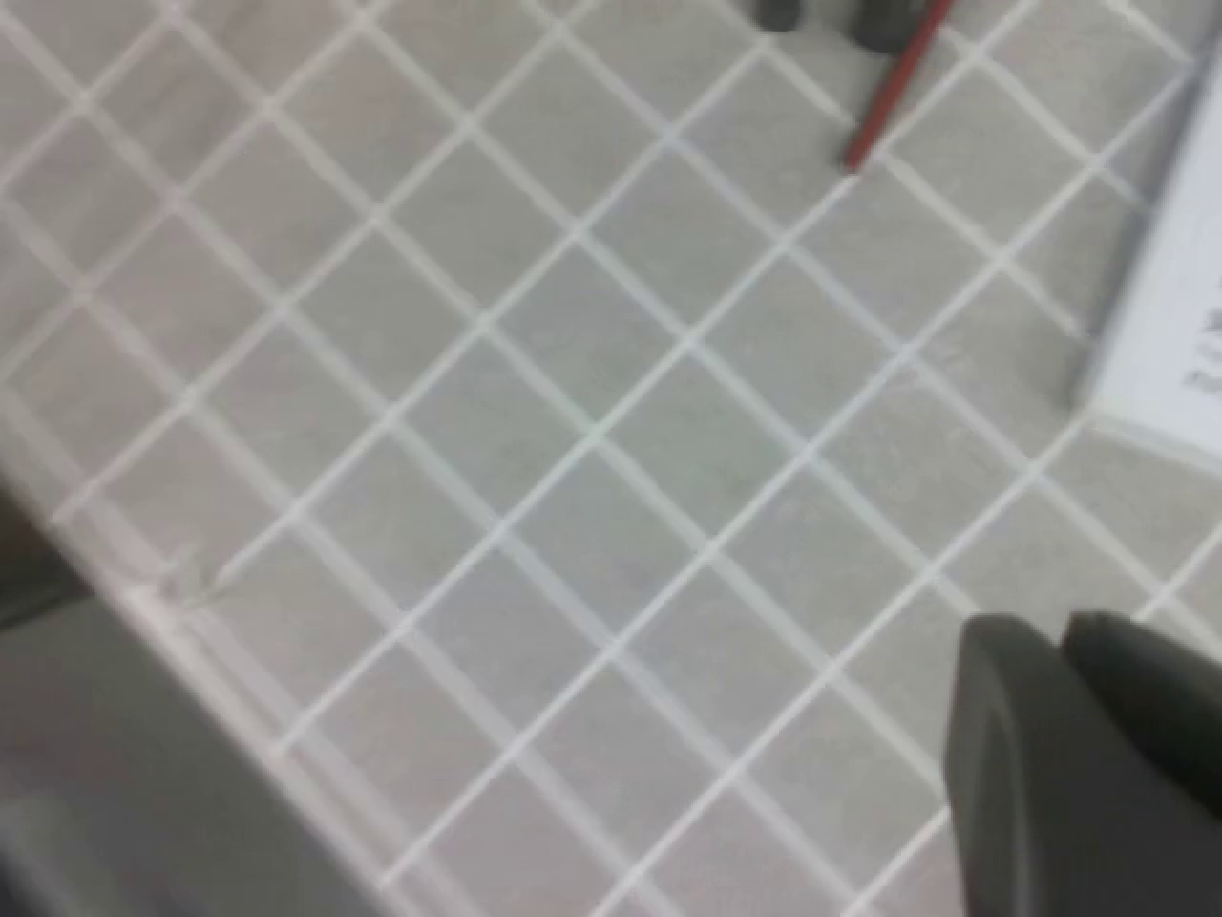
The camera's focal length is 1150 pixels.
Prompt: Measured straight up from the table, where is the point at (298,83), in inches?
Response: 0.0

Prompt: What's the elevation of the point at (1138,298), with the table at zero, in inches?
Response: 0.6

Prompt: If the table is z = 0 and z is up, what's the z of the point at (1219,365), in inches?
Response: 0.7

